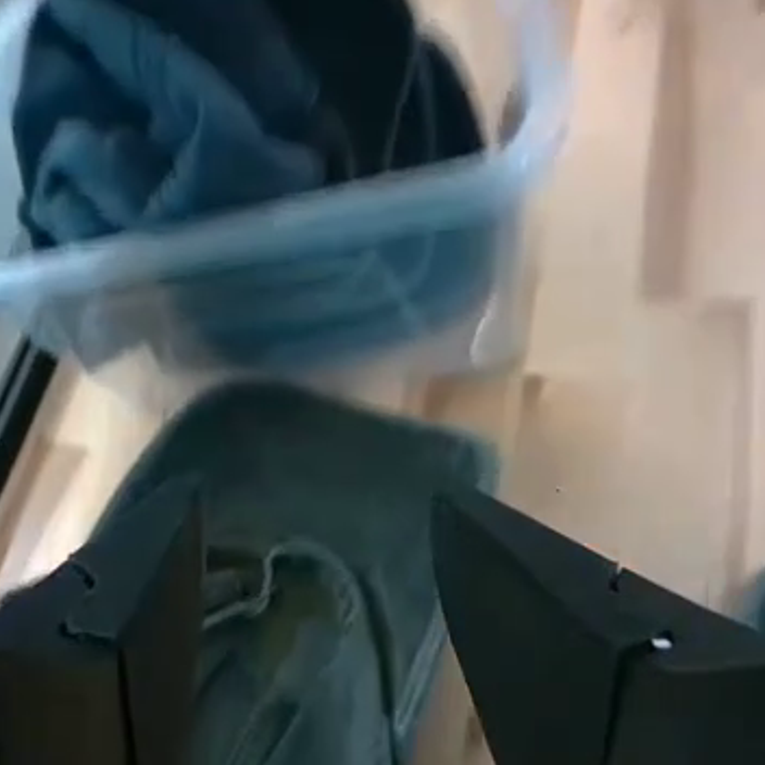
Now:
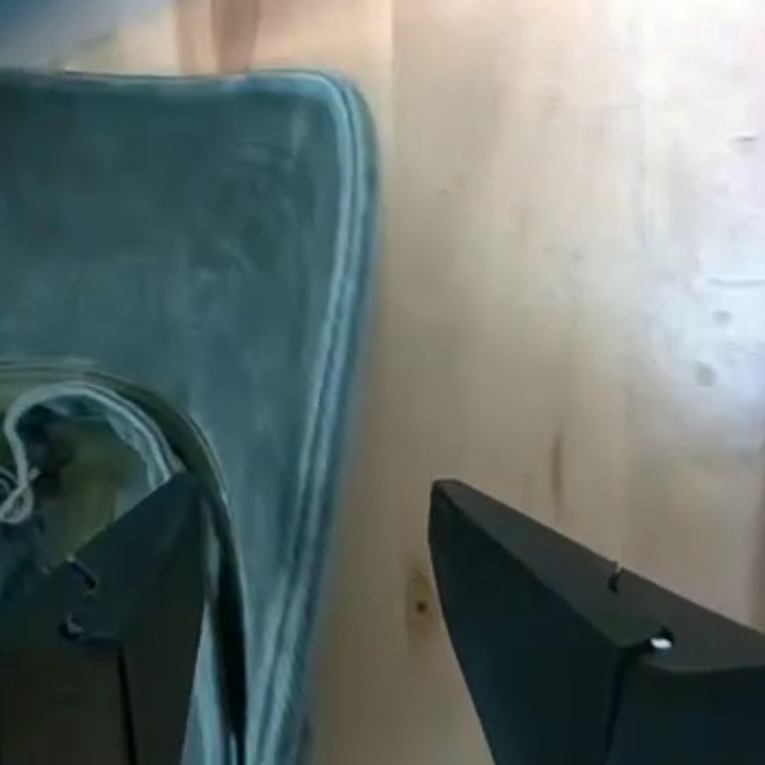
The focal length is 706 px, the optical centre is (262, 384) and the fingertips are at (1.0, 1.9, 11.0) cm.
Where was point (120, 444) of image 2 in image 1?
[320, 587]
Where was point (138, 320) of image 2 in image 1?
[345, 527]
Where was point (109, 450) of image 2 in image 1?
[308, 592]
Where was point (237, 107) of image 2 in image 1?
[423, 440]
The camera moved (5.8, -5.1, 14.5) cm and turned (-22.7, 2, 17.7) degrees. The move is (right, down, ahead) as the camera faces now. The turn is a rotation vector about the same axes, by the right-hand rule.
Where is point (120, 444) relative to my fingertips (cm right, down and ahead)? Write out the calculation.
In image 1: (320, 587)
Lens distortion: small
Corrected for the turn = (320, 587) rotated by (22.7, -2, -17.7) degrees = (309, 283)
Shift in x = 309 − 120 = 189 px
Pixels from centre = 309 − 262 = 47 px
Depth = (focal length × move right − pixels from centre × move ahead) ÷ shift = (706 × 5.8 − 47 × 14.5) ÷ 189 = (4094.8 − 681.5) ÷ 189 = 3413.3 ÷ 189 = 18.1 cm
Right of the camera = (x − centre x) × depth ÷ focal length = (120 − 262) × 18.1 ÷ 706 = -3.6 cm
Down from the camera = (y − centre y) × depth ÷ focal length = (444 − 384) × 18.1 ÷ 706 = 1.5 cm
Offset = (right, down, depth) − fingertips = (-3.6, 1.5, 18.1) − (1.0, 1.9, 11.0) = (-4.6, -0.4, 7.1) cm
Would the fingertips close on that exact spot? no
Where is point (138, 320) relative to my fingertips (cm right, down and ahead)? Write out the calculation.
In image 1: (345, 527)
Lens distortion: small
Corrected for the turn = (345, 527) rotated by (22.7, -2, -17.7) degrees = (317, 219)
Shift in x = 317 − 138 = 179 px
Pixels from centre = 317 − 262 = 55 px
Depth = (focal length × move right − pixels from centre × move ahead) ÷ shift = (706 × 5.8 − 55 × 14.5) ÷ 179 = (4094.8 − 797.5) ÷ 179 = 3297.3 ÷ 179 = 18.4 cm
Right of the camera = (x − centre x) × depth ÷ focal length = (138 − 262) × 18.4 ÷ 706 = -3.2 cm
Down from the camera = (y − centre y) × depth ÷ focal length = (320 − 384) × 18.4 ÷ 706 = -1.7 cm
Offset = (right, down, depth) − fingertips = (-3.2, -1.7, 18.4) − (1.0, 1.9, 11.0) = (-4.2, -3.6, 7.4) cm
Would the fingertips close on that exact spot? no
